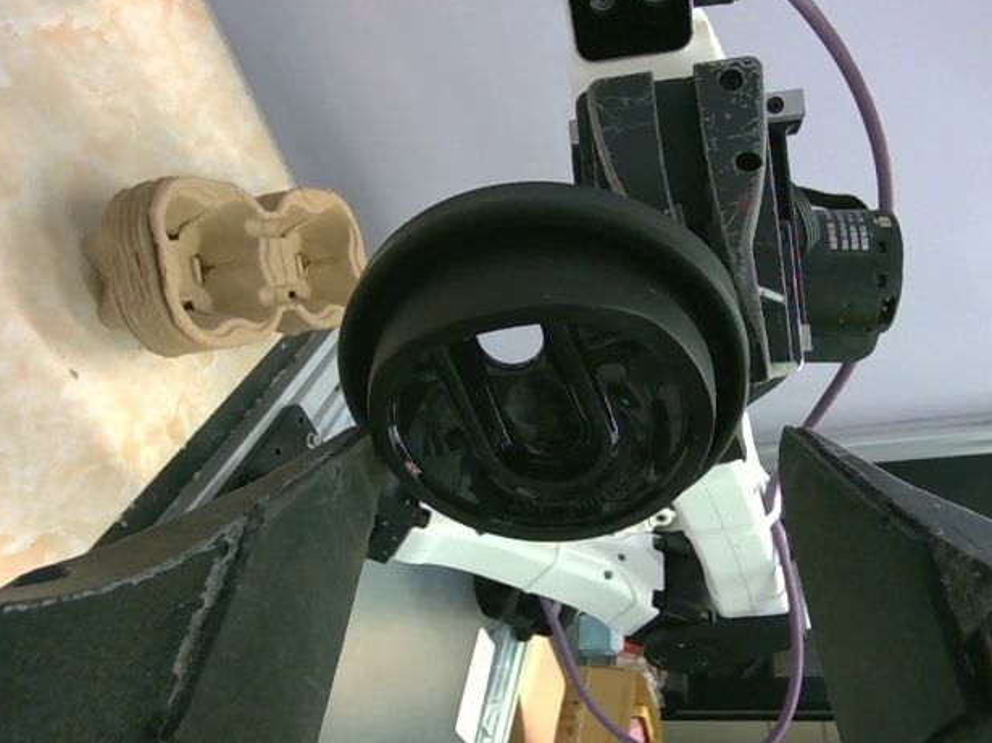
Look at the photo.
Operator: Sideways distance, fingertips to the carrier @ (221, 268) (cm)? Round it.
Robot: Left: 24 cm
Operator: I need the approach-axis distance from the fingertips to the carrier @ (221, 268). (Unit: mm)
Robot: ~269 mm
